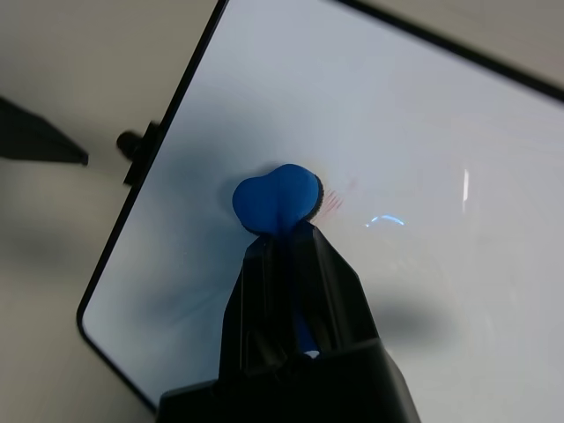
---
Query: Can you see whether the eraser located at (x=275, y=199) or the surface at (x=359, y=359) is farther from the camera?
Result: the eraser located at (x=275, y=199)
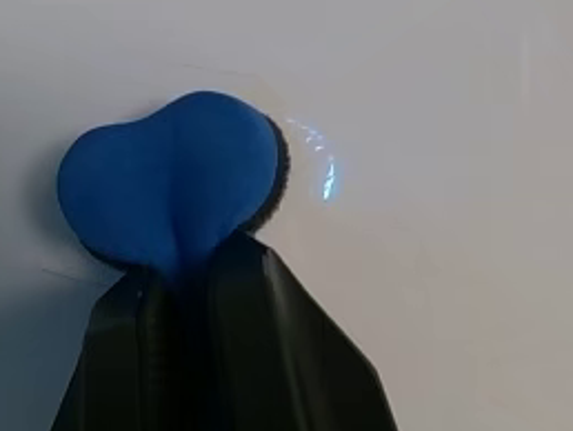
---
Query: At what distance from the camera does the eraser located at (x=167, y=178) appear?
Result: 13.2cm
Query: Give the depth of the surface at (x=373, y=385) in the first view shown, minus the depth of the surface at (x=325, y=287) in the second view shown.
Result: -9.1cm
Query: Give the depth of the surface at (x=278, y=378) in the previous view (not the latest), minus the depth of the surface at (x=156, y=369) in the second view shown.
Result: -3.2cm
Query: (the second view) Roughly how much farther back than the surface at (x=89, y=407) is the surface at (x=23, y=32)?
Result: 6.0cm
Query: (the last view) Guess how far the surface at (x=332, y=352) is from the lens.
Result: 9.8cm
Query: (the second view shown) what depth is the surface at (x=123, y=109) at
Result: 15.3cm
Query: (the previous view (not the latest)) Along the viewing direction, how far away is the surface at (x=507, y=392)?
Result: 14.9cm
